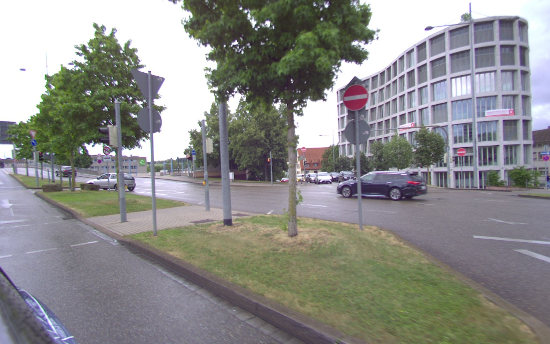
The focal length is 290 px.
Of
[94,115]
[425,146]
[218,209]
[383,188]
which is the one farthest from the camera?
[425,146]

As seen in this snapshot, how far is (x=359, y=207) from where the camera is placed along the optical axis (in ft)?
38.5

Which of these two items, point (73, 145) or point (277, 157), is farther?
point (277, 157)

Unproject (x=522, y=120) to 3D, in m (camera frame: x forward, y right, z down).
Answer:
(42.24, 37.23, -7.19)

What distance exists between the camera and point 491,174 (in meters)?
38.8

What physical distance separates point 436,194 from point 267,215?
849 cm

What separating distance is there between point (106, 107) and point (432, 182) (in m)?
16.2

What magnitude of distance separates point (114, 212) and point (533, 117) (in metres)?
57.7

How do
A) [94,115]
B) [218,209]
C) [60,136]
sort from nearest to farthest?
[218,209], [94,115], [60,136]

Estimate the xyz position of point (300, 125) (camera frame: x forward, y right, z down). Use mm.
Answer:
(5782, 598, -893)

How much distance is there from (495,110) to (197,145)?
43.4 m

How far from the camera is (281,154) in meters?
35.6

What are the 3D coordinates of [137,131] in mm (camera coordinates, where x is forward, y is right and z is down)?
(14710, -6865, -1999)

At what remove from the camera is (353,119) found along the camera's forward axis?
7199cm

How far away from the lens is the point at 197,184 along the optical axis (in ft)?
117

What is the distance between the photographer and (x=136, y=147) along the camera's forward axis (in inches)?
609

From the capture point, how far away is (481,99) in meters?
43.3

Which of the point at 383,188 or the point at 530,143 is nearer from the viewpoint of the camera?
the point at 383,188

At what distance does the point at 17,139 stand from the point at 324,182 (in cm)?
4255

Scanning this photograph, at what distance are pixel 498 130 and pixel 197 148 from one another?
144 feet

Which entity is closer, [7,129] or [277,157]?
[277,157]

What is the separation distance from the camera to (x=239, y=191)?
22955mm

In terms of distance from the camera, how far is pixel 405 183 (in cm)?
1393
